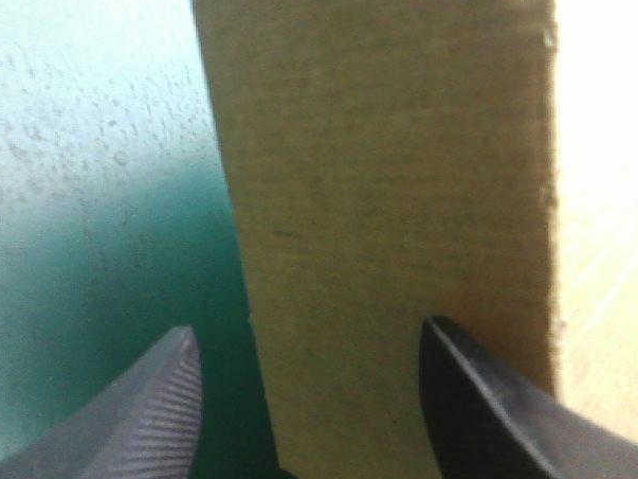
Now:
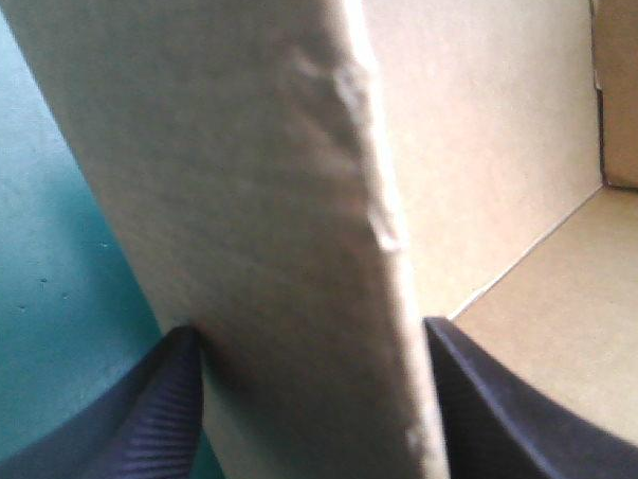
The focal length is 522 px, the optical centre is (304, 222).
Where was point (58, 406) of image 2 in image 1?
out of view
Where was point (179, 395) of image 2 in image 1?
on the gripper
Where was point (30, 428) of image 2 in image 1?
out of view
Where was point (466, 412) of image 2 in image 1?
on the gripper
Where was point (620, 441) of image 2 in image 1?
on the gripper
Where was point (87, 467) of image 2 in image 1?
on the gripper
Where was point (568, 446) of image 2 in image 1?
on the gripper
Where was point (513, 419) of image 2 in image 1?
on the gripper
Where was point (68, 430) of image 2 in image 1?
on the gripper
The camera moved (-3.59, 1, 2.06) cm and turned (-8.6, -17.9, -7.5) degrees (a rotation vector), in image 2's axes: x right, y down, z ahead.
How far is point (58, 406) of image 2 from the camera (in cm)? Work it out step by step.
In image 1: out of view, so can't triangulate
Depth ≈ 23.5 cm
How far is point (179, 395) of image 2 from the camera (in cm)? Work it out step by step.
In image 1: it moves with the camera, so can't triangulate
Depth ≈ 9.9 cm
